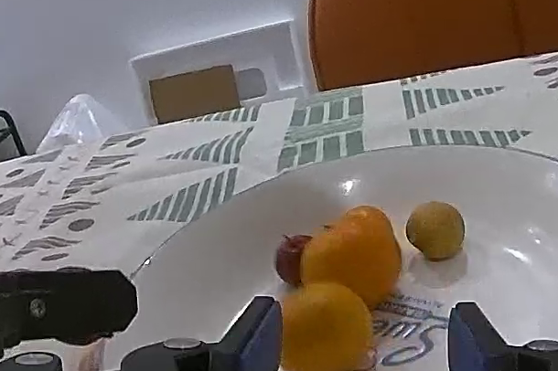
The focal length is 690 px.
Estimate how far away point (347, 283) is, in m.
0.268
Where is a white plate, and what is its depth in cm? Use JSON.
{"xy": [552, 259], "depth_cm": 26.7}
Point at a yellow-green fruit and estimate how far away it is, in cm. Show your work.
Pixel: (435, 226)
Edge pixels: (405, 231), (464, 231)
Span in the image = 464 − 405 = 59 px
True span ≈ 2.6 cm
Depth = focal length × true span / span in the image = 690 × 2.6 / 59 = 30.4 cm
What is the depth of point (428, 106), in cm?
48.6
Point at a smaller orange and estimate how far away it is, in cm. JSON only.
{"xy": [324, 321], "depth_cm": 23.4}
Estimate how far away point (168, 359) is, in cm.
8.9
